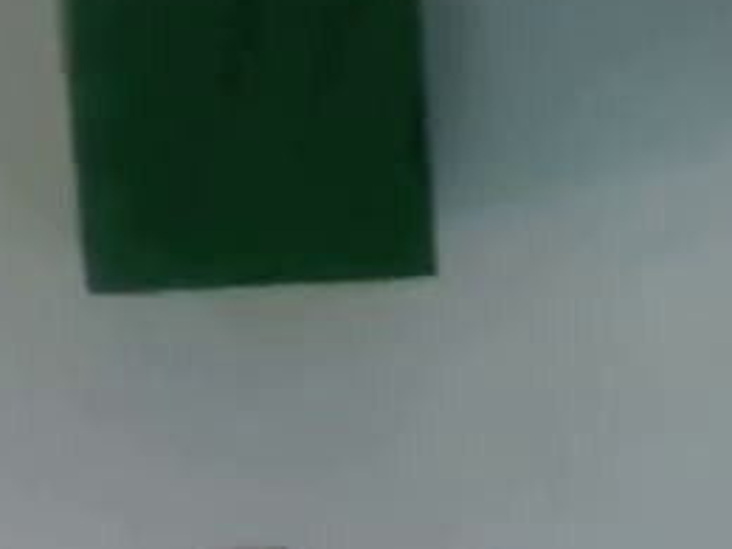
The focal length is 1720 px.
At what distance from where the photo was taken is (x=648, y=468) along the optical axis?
29.6 cm

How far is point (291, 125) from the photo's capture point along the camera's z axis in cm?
23.4

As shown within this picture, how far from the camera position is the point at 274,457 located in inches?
11.35

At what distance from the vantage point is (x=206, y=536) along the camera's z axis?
288mm

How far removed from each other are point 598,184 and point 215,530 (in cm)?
8.6

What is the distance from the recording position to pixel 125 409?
285 millimetres

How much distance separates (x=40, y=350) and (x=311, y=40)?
0.080 metres

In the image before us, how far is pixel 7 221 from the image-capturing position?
0.280 metres

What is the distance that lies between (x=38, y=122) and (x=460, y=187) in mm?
70

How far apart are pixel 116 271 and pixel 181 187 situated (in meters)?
0.015

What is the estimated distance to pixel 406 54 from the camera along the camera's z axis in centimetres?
23.4

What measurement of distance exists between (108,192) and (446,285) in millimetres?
74

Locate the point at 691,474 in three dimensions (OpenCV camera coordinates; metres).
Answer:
(0.055, 0.034, 0.297)

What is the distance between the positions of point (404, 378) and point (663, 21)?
0.074 metres

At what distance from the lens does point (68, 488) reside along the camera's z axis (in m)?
0.285

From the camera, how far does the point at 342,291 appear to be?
0.942 ft

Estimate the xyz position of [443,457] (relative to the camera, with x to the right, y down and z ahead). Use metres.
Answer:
(0.013, 0.031, 0.292)

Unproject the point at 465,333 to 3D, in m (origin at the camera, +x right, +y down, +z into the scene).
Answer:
(0.017, 0.010, 0.290)
